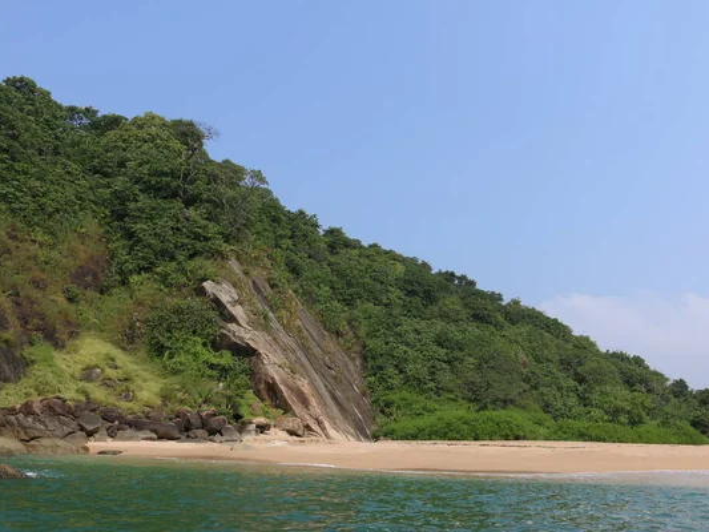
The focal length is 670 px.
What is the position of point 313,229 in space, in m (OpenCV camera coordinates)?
(-3.54, -3.14, 57.64)

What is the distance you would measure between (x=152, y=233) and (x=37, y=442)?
14049 mm

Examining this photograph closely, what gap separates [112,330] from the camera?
29.2 metres

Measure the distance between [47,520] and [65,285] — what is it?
21729 mm

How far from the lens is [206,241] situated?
33176 mm

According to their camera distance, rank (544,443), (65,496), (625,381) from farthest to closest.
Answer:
(625,381), (544,443), (65,496)

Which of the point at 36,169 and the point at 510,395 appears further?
the point at 510,395

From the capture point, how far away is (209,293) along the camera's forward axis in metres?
30.6

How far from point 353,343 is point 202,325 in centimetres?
1492

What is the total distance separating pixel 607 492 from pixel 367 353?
90.9ft

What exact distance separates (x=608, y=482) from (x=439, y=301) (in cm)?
3667

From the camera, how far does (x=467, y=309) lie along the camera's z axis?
54.6 m

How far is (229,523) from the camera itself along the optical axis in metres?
10.4

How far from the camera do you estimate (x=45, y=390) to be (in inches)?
938

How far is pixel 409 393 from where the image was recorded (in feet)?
129

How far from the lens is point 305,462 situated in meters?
20.6

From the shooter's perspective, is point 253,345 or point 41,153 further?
point 41,153

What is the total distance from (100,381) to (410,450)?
11926 mm

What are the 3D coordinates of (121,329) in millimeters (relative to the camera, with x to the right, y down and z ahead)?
(-10129, 2753, 29354)

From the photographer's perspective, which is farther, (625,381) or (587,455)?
(625,381)

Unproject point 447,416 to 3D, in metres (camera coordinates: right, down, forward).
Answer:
(4.57, 7.41, 32.76)

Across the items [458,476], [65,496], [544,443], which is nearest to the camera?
[65,496]

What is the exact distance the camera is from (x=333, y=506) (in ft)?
40.6
